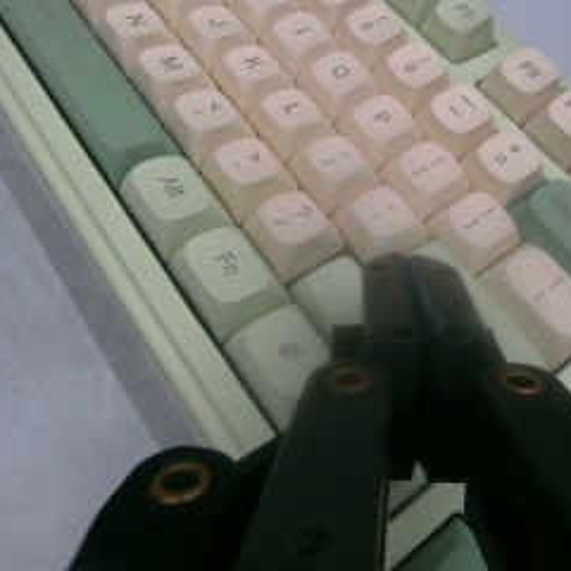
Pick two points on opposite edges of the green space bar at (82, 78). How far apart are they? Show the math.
Physical size ≈ 1.8 cm
Edge pixels: (52, 99), (111, 59)
Size in pixels = √((111 − 52)² + (99 − 59)²) = 71 px
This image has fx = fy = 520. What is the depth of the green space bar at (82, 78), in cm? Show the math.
Distance = focal length × physical size ÷ size in pixels = 520 × 1.8 ÷ 71 = 13.2 cm
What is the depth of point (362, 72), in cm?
14.1
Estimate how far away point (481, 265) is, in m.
0.122
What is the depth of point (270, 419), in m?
0.103
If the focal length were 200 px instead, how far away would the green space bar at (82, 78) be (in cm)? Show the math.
Distance = focal length × physical size ÷ size in pixels = 200 × 1.8 ÷ 71 = 5.1 cm
